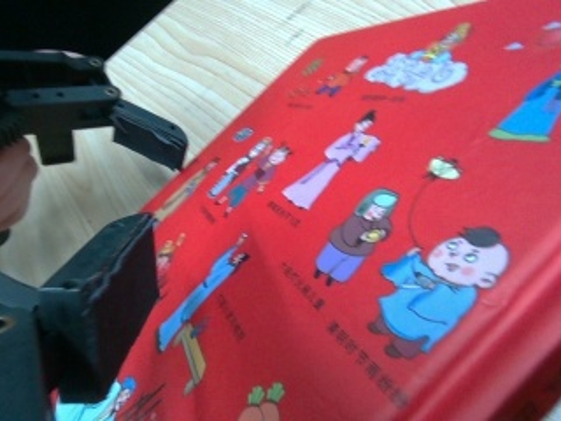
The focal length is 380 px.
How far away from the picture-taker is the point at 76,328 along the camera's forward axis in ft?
0.198

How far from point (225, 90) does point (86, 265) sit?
206mm

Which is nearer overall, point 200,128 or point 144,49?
point 200,128

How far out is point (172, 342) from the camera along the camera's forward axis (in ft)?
0.294

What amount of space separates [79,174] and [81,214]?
42 millimetres

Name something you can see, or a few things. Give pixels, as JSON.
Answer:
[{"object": "cover", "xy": [430, 158]}]

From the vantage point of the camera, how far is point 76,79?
0.659 feet

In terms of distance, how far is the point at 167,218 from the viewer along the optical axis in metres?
0.163

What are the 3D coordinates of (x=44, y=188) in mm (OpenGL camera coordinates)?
(-180, 17, -279)

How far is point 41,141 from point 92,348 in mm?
170

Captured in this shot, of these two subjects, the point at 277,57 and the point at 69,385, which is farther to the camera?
the point at 277,57

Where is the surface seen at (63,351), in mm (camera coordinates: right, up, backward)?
(-36, -23, -61)

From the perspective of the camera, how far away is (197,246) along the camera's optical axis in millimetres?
119

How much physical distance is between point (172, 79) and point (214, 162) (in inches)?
5.74

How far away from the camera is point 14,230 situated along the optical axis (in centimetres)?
26.6

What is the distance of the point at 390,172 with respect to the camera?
83 mm

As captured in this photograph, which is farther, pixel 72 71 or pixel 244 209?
pixel 72 71

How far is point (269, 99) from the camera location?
18.6 centimetres
